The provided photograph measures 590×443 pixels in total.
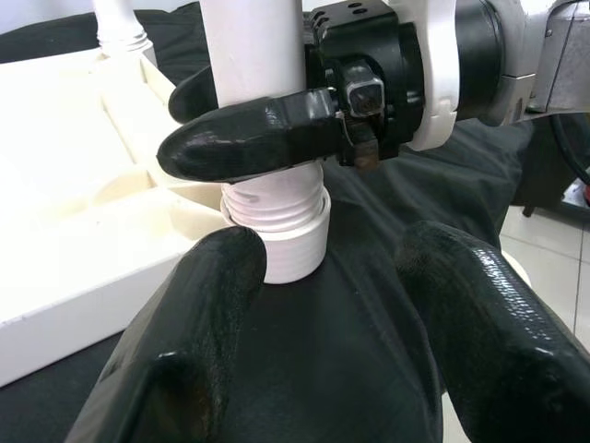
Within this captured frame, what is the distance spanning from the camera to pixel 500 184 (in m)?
0.254

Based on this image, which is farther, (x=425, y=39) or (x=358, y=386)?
(x=358, y=386)

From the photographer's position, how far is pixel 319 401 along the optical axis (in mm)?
145

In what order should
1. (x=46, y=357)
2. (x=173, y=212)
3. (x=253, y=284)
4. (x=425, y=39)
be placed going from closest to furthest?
(x=253, y=284) < (x=425, y=39) < (x=46, y=357) < (x=173, y=212)

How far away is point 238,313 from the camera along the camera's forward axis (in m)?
0.081

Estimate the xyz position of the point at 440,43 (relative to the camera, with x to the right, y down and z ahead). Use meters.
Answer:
(0.044, -0.054, 0.118)

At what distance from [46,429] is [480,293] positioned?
0.481 ft

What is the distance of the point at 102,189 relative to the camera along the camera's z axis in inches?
7.38

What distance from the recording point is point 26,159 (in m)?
0.242

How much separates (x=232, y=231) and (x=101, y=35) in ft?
1.065

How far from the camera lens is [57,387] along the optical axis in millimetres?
141

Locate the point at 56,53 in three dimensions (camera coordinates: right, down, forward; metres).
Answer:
(-0.239, -0.163, 0.376)

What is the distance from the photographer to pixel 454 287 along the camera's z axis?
0.071 meters

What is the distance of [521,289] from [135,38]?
37.4cm

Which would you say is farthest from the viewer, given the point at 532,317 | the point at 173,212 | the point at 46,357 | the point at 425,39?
the point at 173,212

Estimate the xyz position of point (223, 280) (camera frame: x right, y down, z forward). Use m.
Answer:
(-0.015, 0.012, 0.074)

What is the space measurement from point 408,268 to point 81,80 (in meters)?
0.310

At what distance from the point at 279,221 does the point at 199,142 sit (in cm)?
5.3

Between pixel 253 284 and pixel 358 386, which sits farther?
pixel 358 386

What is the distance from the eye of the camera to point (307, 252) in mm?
172

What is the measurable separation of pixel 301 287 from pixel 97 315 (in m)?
0.088

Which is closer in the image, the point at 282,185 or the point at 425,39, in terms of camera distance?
the point at 425,39

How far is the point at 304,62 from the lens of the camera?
0.427 ft
